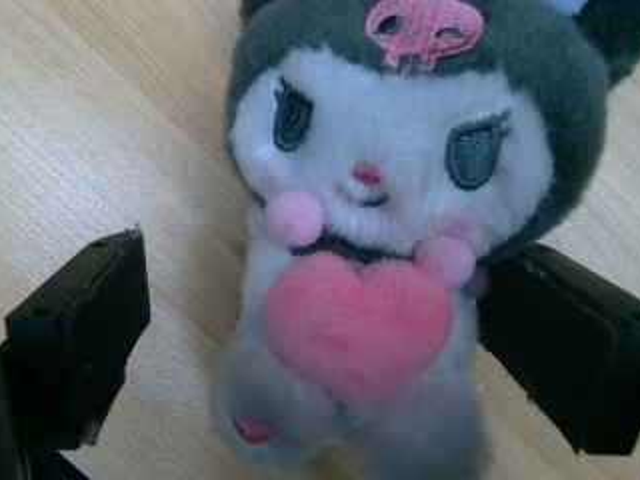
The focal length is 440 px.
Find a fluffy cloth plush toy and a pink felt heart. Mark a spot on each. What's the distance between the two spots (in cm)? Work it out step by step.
Fluffy cloth plush toy: pixel (419, 105), depth ≈ 7.0 cm
Pink felt heart: pixel (359, 323), depth ≈ 6.6 cm
Difference in the image plane ≈ 3.6 cm
Depth difference = 7.0 - 6.6 = 0.4 cm
Total distance = √(difference in the image plane² + depth difference²) = √(3.6² + 0.4²) = 3.6 cm
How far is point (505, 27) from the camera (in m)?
0.069
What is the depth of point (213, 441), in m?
0.123
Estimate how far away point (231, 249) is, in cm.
12.0
